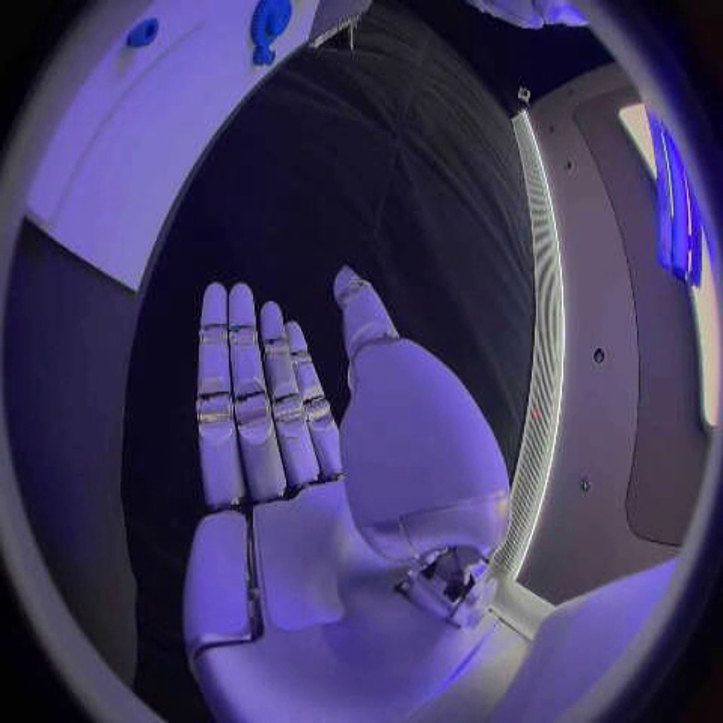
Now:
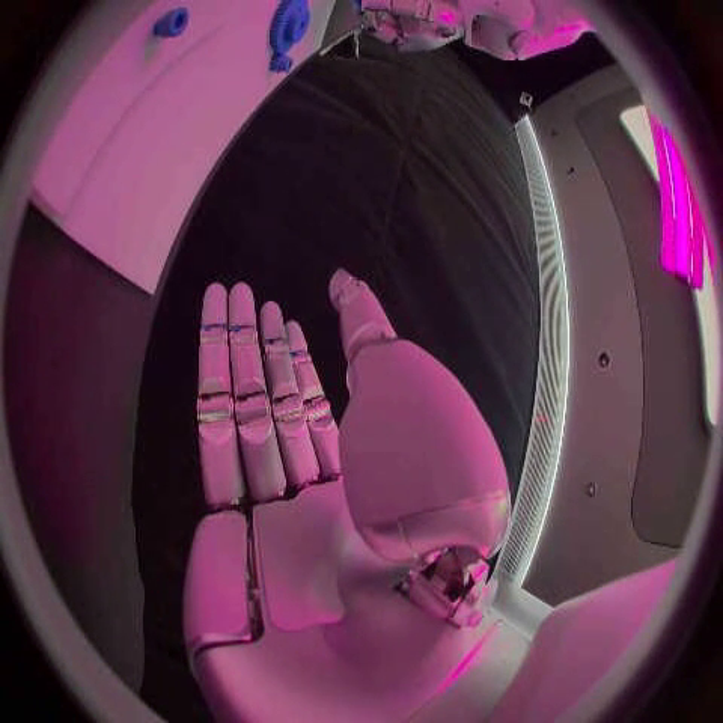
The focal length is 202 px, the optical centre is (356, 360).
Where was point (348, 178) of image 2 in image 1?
[341, 172]
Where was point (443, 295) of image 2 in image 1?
[437, 290]
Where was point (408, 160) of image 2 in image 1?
[403, 153]
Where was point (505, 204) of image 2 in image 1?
[502, 199]
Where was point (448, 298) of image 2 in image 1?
[442, 293]
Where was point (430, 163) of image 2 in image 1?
[425, 157]
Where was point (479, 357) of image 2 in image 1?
[474, 353]
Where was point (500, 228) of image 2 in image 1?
[497, 223]
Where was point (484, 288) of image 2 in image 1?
[479, 283]
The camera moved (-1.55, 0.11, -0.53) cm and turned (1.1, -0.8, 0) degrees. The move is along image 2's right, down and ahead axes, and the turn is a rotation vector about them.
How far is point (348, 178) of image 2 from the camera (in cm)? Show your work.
Same point in image 1: (341, 172)
Lens distortion: too large to triangulate
Depth ~ 55.6 cm
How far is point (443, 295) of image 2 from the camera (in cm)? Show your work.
Same point in image 1: (437, 290)
Lens distortion: too large to triangulate
Depth ~ 71.7 cm
